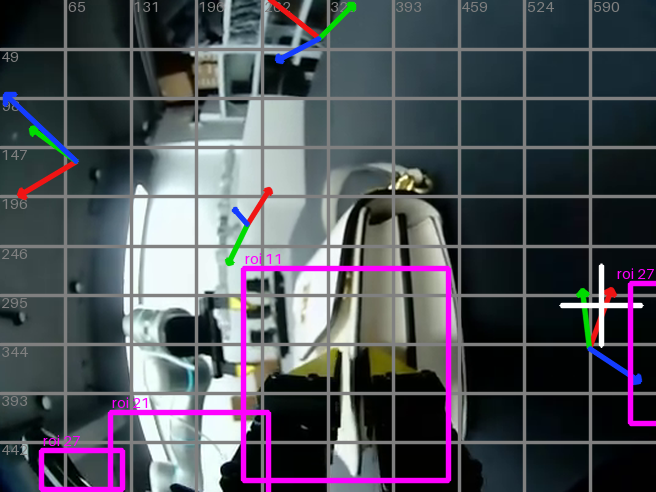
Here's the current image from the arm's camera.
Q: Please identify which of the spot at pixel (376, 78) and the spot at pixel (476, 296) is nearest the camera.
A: spot at pixel (476, 296)
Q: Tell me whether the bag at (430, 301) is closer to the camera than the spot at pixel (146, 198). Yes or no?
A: yes
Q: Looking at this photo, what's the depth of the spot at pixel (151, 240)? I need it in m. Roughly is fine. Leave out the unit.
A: 2.75
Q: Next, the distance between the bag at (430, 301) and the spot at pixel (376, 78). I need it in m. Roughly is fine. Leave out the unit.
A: 0.20
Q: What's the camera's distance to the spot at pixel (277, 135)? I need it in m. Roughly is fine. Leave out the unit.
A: 0.55
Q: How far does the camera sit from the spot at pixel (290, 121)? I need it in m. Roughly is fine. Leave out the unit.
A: 0.57
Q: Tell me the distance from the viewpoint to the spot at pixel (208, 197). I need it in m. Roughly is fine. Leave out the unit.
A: 3.08
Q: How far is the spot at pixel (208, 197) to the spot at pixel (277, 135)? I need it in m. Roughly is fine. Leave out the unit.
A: 2.93
